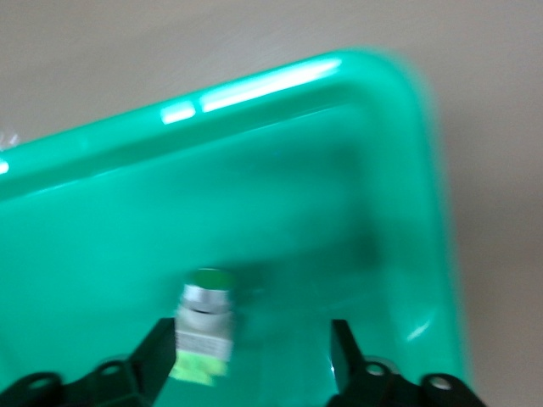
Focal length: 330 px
Is it the surface at 294,352 or the surface at 495,32 that's closer to the camera?
=> It looks like the surface at 495,32 is nearer.
depth from camera for the surface at 120,20
Give it in centimeters.
=> I'd estimate 16.7 centimeters.
Verify: the surface at 174,105 has smaller depth from the camera than the surface at 524,371. Answer yes or no.
=> Yes.
The tray at 339,170 is how far from the camera, in centimeters?
=> It's 18.6 centimeters away.
What distance separates the tray at 339,170 from the surface at 495,32, in centimeters?
=> Just about 10.3 centimeters.
What's the depth of the surface at 369,181 in this frame, in centimeters?
=> Maybe 18.7 centimeters.
